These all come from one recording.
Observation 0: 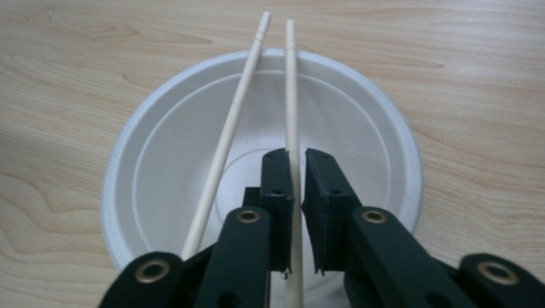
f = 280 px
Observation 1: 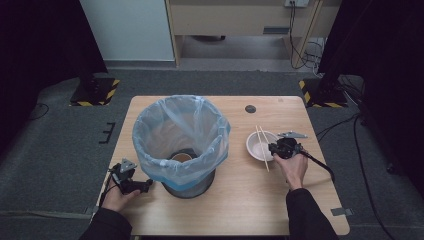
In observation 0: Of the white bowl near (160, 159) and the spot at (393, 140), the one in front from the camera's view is the spot at (393, 140).
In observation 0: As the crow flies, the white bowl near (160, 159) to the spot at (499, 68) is 0.230 m.
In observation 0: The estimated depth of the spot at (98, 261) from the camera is 0.150 m.
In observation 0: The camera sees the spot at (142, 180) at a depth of 0.129 m.
